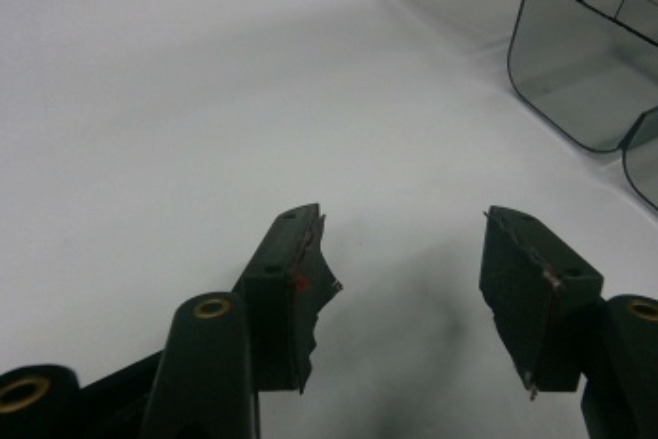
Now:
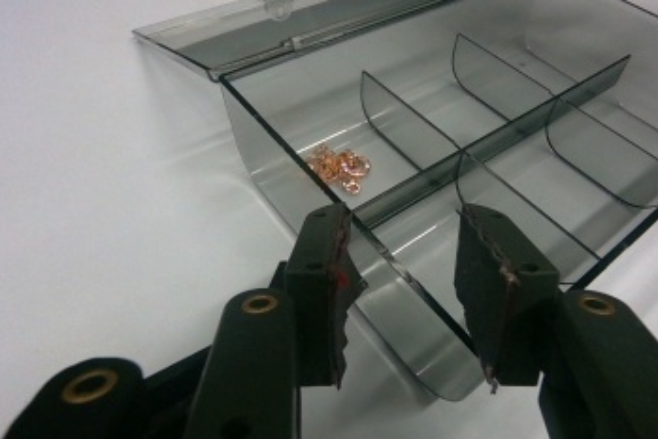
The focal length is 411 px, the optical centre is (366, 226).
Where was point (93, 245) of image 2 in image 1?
[376, 133]
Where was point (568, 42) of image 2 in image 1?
out of view
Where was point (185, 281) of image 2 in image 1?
[470, 168]
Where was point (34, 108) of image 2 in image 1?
[292, 24]
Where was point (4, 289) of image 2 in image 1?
[312, 160]
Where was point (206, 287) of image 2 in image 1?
[491, 174]
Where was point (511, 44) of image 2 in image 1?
out of view
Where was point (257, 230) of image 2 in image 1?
[524, 133]
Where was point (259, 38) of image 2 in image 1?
out of view
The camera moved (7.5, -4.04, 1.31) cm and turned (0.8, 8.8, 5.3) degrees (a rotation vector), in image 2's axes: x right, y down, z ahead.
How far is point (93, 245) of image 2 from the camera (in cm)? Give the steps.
In image 1: (376, 133)
Lens distortion: small
Without the rotation = (376, 133) rotated by (-0.8, -8.8, -5.3) degrees = (304, 141)
Shift in x = 304 - 93 = 211 px
Pixels from centre = 304 - 366 = -62 px
Depth = (focal length · move right - pixels from centre · move ahead) / shift = (411 · 7.5 - (-62) · 1.31) / 211 = (3082.5 - (-81.22)) / 211 = 3163.72 / 211 = 15.0 cm
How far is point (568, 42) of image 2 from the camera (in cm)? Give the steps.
In image 1: out of view, so can't triangulate
Depth ≈ 21.6 cm
